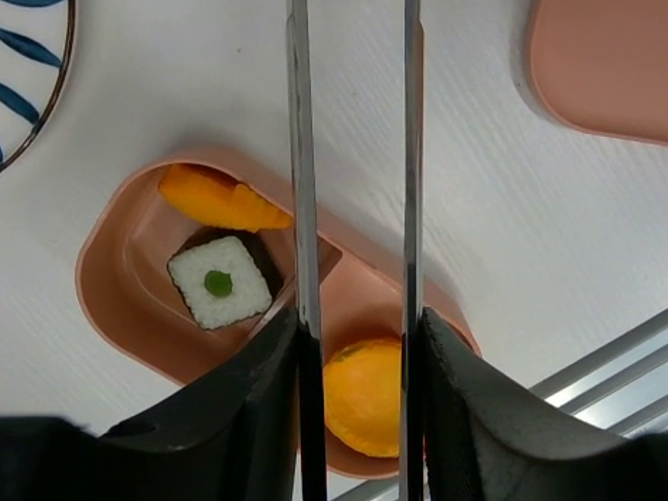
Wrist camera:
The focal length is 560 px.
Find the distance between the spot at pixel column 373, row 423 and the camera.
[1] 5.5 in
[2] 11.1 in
[2]
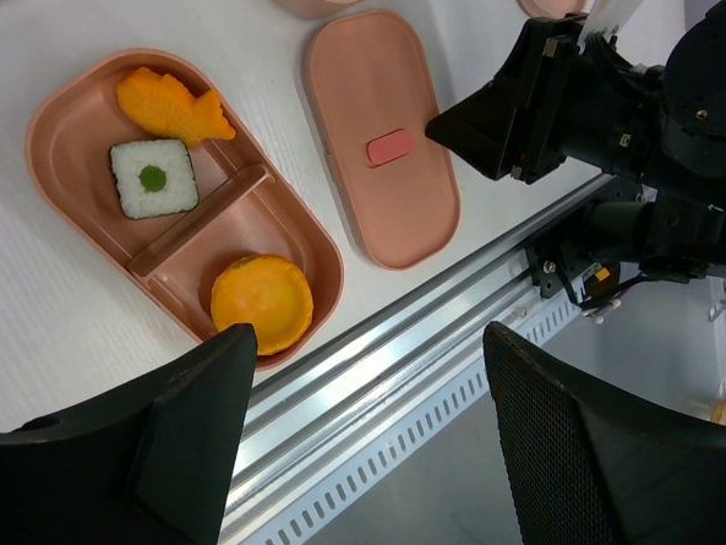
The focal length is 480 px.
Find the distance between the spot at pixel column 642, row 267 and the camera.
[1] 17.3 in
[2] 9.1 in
[1]
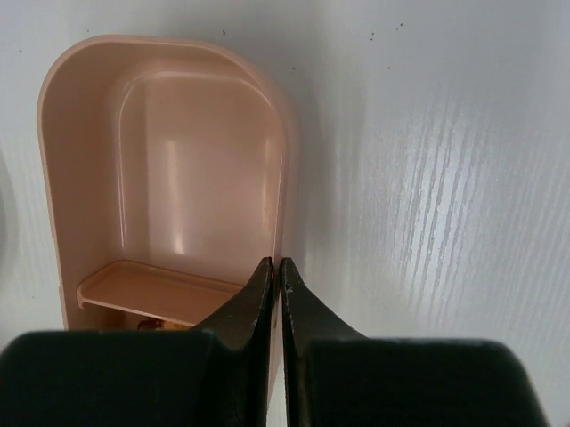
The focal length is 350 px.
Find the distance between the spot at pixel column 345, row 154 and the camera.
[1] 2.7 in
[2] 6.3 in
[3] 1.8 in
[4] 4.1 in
[2]
